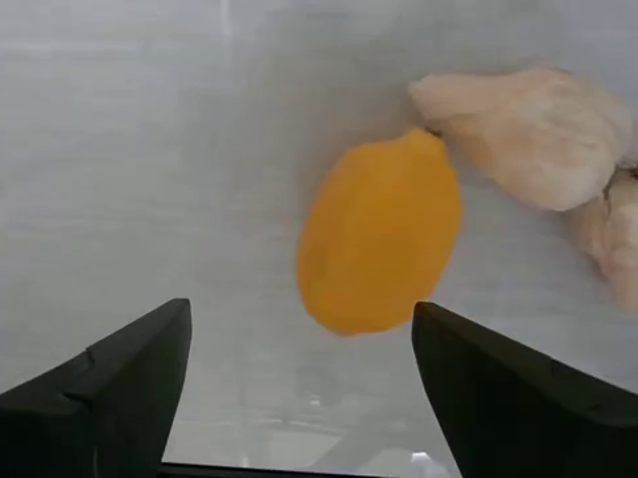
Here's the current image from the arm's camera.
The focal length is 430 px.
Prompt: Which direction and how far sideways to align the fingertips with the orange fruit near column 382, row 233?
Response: 1.0 inches right.

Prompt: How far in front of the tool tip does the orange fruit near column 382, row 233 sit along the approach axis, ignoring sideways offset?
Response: 1.1 inches.

